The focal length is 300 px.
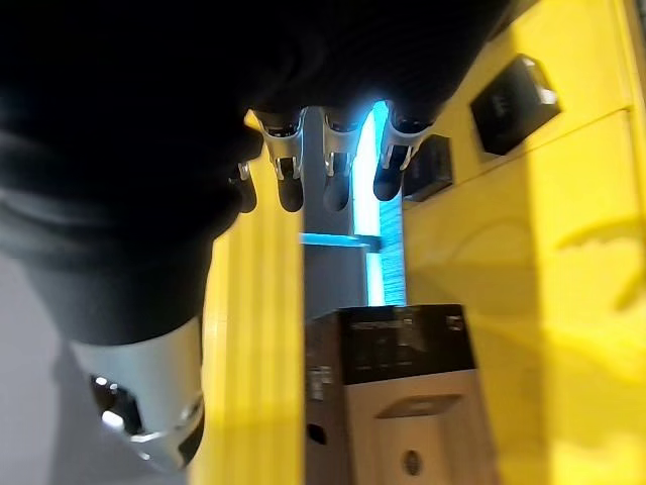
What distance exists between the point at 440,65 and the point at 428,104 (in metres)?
0.014

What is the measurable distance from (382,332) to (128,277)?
476mm

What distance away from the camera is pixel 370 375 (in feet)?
1.533

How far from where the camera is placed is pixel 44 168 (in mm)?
46

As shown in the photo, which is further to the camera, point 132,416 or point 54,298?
point 132,416

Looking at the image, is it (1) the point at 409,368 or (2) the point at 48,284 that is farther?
(1) the point at 409,368

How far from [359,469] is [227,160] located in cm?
49.7

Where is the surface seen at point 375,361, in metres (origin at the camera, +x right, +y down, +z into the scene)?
(0.097, 0.168, 0.477)

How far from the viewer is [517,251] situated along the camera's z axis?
463 millimetres

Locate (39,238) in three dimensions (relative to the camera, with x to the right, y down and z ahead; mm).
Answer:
(-49, -3, 55)

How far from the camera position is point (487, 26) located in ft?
0.199

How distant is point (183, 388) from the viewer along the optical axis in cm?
9.1

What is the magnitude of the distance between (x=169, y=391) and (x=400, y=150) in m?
0.120

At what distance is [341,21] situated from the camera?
5.5 centimetres

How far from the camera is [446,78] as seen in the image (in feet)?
0.232

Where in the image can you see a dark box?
[394, 395]

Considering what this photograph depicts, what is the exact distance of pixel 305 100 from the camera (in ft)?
0.250

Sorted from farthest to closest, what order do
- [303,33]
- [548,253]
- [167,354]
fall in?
[548,253] > [167,354] > [303,33]
